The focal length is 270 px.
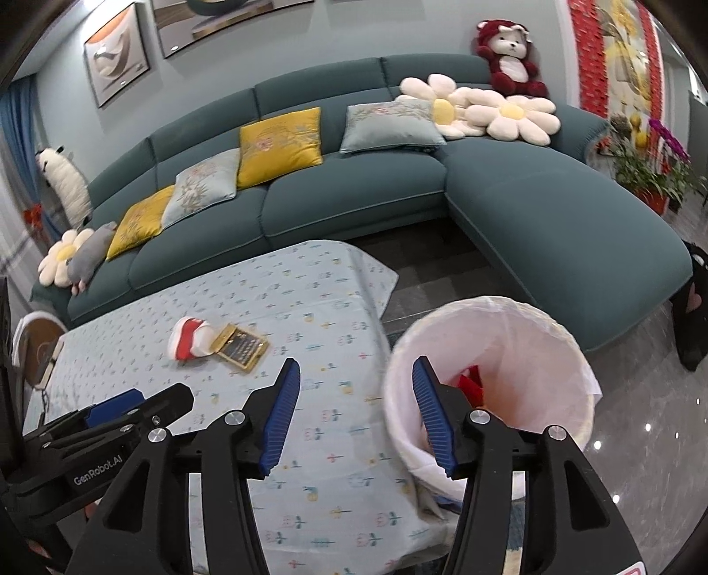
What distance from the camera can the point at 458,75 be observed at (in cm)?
109.7

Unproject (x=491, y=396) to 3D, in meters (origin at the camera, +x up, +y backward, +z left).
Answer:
(-0.164, -0.397, -0.226)

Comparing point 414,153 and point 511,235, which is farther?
point 414,153

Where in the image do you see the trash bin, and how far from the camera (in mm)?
[571, 349], 252 mm

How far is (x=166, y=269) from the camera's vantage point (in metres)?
0.897

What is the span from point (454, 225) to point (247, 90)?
1.313 m

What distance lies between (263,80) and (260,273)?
4.445 ft

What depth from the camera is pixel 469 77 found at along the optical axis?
1.101 metres

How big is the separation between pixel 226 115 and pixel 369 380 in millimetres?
1532

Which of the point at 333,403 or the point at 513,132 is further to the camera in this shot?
the point at 513,132

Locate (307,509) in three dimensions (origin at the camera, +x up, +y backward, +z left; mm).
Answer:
(-215, -215, 49)

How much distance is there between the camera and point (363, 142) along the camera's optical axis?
97.6 centimetres

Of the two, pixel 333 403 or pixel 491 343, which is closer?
pixel 333 403

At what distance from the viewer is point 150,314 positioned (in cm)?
51.4

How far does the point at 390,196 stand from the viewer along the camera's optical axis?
35.35 inches

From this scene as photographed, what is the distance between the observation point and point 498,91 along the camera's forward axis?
110.9 cm

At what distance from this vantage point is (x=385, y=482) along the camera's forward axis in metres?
0.224

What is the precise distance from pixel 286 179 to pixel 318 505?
106.3 cm
